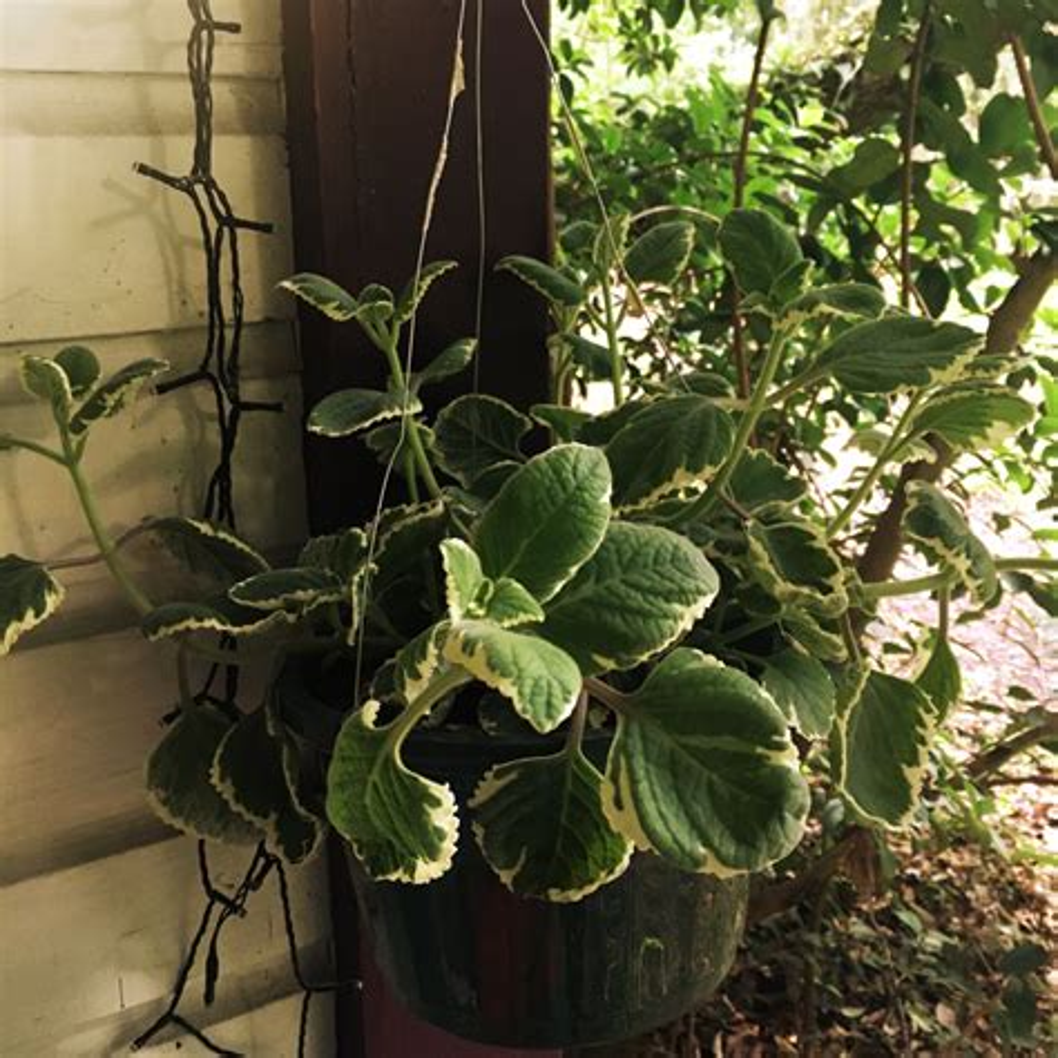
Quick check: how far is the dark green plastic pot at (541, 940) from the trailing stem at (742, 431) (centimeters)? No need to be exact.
About 28 cm apart.
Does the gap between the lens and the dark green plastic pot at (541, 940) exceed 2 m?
no
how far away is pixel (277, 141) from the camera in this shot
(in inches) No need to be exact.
Its depth is about 45 in.
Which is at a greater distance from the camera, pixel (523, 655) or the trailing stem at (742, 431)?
The trailing stem at (742, 431) is further.
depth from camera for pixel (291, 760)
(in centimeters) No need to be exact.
It's 105 cm away.
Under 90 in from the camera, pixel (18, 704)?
yes
